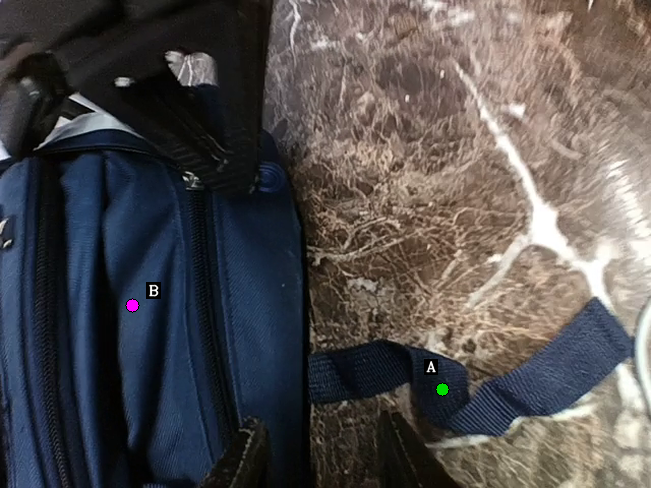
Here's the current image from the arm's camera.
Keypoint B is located 0.082 m from the end effector's fingertips.
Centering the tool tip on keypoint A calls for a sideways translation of 0.046 m to the right.
